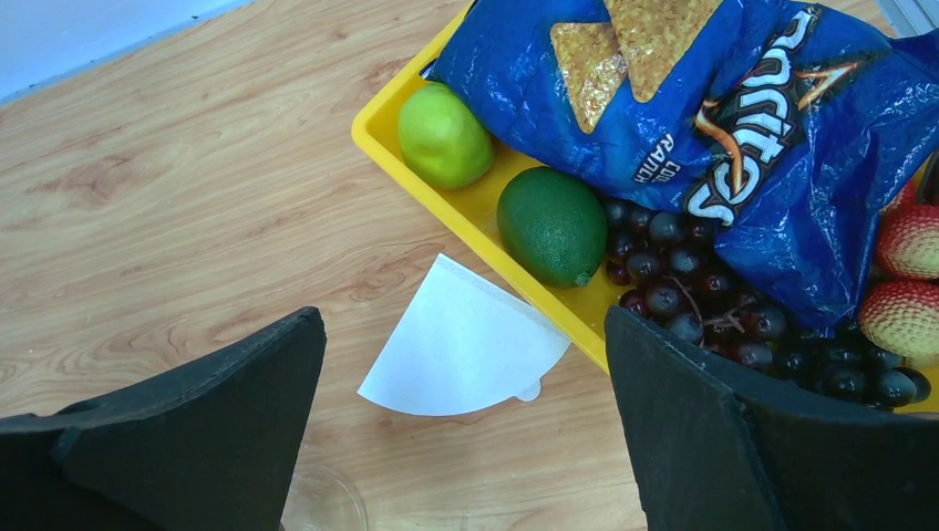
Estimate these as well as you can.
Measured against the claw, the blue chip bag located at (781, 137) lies right.
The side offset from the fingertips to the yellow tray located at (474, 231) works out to 1 cm right.
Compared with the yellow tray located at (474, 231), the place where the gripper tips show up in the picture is lower.
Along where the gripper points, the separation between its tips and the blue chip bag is 11 cm.
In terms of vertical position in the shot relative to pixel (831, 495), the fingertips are further up.
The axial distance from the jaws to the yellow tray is 12 cm.
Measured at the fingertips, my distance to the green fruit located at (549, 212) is 15 cm.
